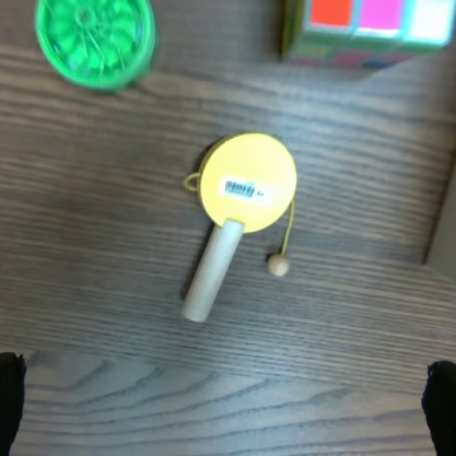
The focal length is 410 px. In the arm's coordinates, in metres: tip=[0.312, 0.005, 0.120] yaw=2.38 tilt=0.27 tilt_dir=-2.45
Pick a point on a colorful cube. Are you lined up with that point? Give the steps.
Colorful cube: pixel (350, 33)
Going straight down, the gripper lands at: (218, 252)
Error right in the image: about 0.047 m
Error up in the image: about 0.094 m
Image right, in the arm's axes = (cos(yaw), sin(yaw)) = (cos(2.38), sin(2.38)) = (-0.724, 0.690)
Image up, in the arm's axes = (-sin(yaw), cos(yaw)) = (-0.690, -0.724)
Move = error right * image right + error up * image up = 0.047 * (-0.724, 0.690) + 0.094 * (-0.690, -0.724) = (-0.099, -0.036) m
Goal = tip + move = (0.312, 0.005) + (-0.099, -0.036) = (0.213, -0.031) m
Distance to move = sqrt((-0.099)^2 + (-0.036)^2) = 0.105 m
Lined up (within 0.02 m)? 0.105 >= 0.02, so no
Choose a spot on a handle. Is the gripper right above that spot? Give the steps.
Handle: pixel (227, 234)
Going straight down, the gripper lands at: (218, 252)
Error right in the image: about 0.004 m
Error up in the image: about 0.008 m
Image right, in the arm's axes = (cos(yaw), sin(yaw)) = (cos(2.38), sin(2.38)) = (-0.724, 0.690)
Image up, in the arm's axes = (-sin(yaw), cos(yaw)) = (-0.690, -0.724)
Move = error right * image right + error up * image up = 0.004 * (-0.724, 0.690) + 0.008 * (-0.690, -0.724) = (-0.008, -0.003) m
Goal = tip + move = (0.312, 0.005) + (-0.008, -0.003) = (0.304, 0.002) m
Distance to move = sqrt((-0.008)^2 + (-0.003)^2) = 0.009 m
Lined up (within 0.02 m)? 0.009 < 0.02, so yes
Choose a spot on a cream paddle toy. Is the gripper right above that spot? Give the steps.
Cream paddle toy: pixel (246, 176)
Going straight down, the gripper lands at: (218, 252)
Error right in the image: about 0.014 m
Error up in the image: about 0.038 m
Image right, in the arm's axes = (cos(yaw), sin(yaw)) = (cos(2.38), sin(2.38)) = (-0.724, 0.690)
Image up, in the arm's axes = (-sin(yaw), cos(yaw)) = (-0.690, -0.724)
Move = error right * image right + error up * image up = 0.014 * (-0.724, 0.690) + 0.038 * (-0.690, -0.724) = (-0.036, -0.018) m
Goal = tip + move = (0.312, 0.005) + (-0.036, -0.018) = (0.276, -0.013) m
Distance to move = sqrt((-0.036)^2 + (-0.018)^2) = 0.040 m
Lined up (within 0.02 m)? 0.040 >= 0.02, so no
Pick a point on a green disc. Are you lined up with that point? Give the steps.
Green disc: pixel (94, 32)
Going straight down, the gripper lands at: (218, 252)
Error right in the image: about -0.056 m
Error up in the image: about 0.100 m
Image right, in the arm's axes = (cos(yaw), sin(yaw)) = (cos(2.38), sin(2.38)) = (-0.724, 0.690)
Image up, in the arm's axes = (-sin(yaw), cos(yaw)) = (-0.690, -0.724)
Move = error right * image right + error up * image up = -0.056 * (-0.724, 0.690) + 0.100 * (-0.690, -0.724) = (-0.028, -0.111) m
Goal = tip + move = (0.312, 0.005) + (-0.028, -0.111) = (0.284, -0.106) m
Distance to move = sqrt((-0.028)^2 + (-0.111)^2) = 0.114 m
Lined up (within 0.02 m)? 0.114 >= 0.02, so no
